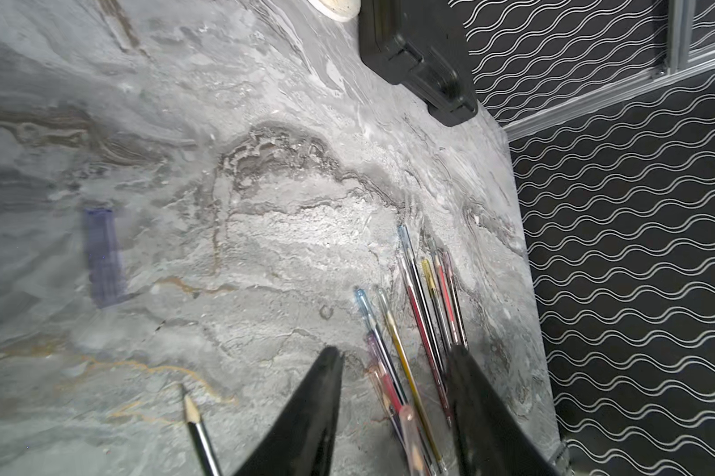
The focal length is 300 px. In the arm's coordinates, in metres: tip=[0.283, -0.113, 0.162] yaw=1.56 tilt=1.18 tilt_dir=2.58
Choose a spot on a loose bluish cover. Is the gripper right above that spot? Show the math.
Loose bluish cover: pixel (104, 260)
Spot straight below the gripper: (202, 356)
Gap right in the picture ≈ -0.058 m
Gap up in the picture ≈ 0.042 m
Picture right, in the arm's axes = (cos(yaw), sin(yaw)) = (cos(1.56), sin(1.56)) = (0.011, 1.000)
Picture up, in the arm's axes = (-sin(yaw), cos(yaw)) = (-1.000, 0.011)
Move = gap right × picture right + gap up × picture up = -0.058 × (0.011, 1.000) + 0.042 × (-1.000, 0.011) = (-0.043, -0.058) m
Target = tip + move = (0.283, -0.113) + (-0.043, -0.058) = (0.240, -0.171) m
Distance to move = √((-0.043)² + (-0.058)²) = 0.072 m
Lined up (within 0.02 m)? 0.072 ≥ 0.02, so no
